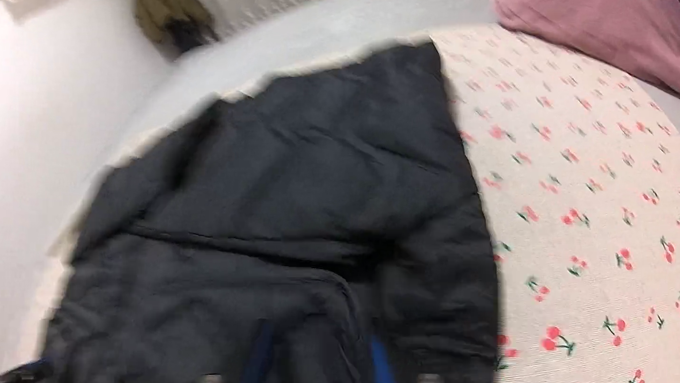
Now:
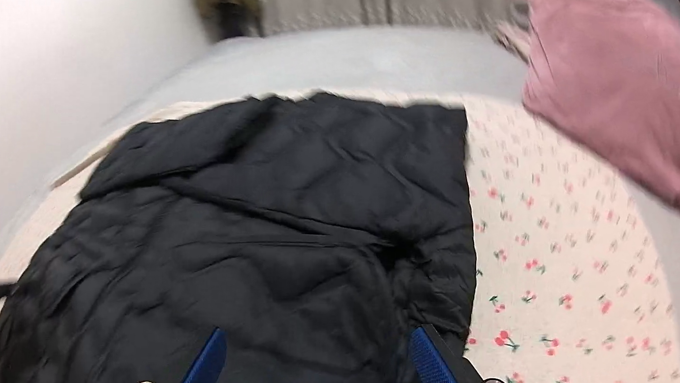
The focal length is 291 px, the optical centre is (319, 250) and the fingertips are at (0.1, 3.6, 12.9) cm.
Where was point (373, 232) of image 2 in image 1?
[338, 238]
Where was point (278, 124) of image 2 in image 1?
[222, 126]
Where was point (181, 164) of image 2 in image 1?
[134, 203]
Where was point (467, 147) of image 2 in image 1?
[448, 85]
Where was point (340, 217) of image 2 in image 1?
[292, 227]
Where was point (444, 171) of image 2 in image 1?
[422, 121]
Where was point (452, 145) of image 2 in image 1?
[425, 86]
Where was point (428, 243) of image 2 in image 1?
[418, 237]
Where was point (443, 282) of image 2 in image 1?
[452, 291]
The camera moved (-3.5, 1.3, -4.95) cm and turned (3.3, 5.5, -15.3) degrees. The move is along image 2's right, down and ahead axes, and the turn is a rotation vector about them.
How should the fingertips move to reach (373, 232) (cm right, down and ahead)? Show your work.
Match in image 1: (338, 238)
Lens distortion: small
Corrected for the turn = (338, 238) rotated by (-3.3, -5.5, 15.3) degrees = (311, 256)
Parallax in x = 311 − 373 = -62 px
Pixels from centre = 311 − 319 = -8 px
Depth = (focal length × move right − pixels from centre × move ahead) ÷ parallax = (291 × (-3.5) − (-8) × (-4.95)) ÷ (-62) = (-1018.5 − 39.6) ÷ (-62) = -1058.1 ÷ (-62) = 17.1 cm
Right of the camera = (x − centre x) × depth ÷ focal length = (373 − 319) × 17.1 ÷ 291 = 3.2 cm
Down from the camera = (y − centre y) × depth ÷ focal length = (232 − 250) × 17.1 ÷ 291 = -1.1 cm
Offset = (right, down, depth) − fingertips = (3.2, -1.1, 17.1) − (0.1, 3.6, 12.9) = (3.1, -4.7, 4.2) cm
Is that point where the fingertips would close? no
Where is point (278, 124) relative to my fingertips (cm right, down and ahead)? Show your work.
Match in image 1: (222, 126)
Lens distortion: significant, but it mostly cancels in the depth
Corrected for the turn = (222, 126) rotated by (-3.3, -5.5, 15.3) degrees = (228, 117)
Parallax in x = 228 − 278 = -50 px
Pixels from centre = 228 − 319 = -91 px
Depth = (focal length × move right − pixels from centre × move ahead) ÷ parallax = (291 × (-3.5) − (-91) × (-4.95)) ÷ (-50) = (-1018.5 − 450.45) ÷ (-50) = -1468.95 ÷ (-50) = 29.4 cm
Right of the camera ≈ -4.5 cm
Down from the camera ≈ -13.7 cm
Offset = (right, down, depth) − fingertips = (-4.5, -13.7, 29.4) − (0.1, 3.6, 12.9) = (-4.6, -17.3, 16.5) cm
Is that point where the fingertips would close? no
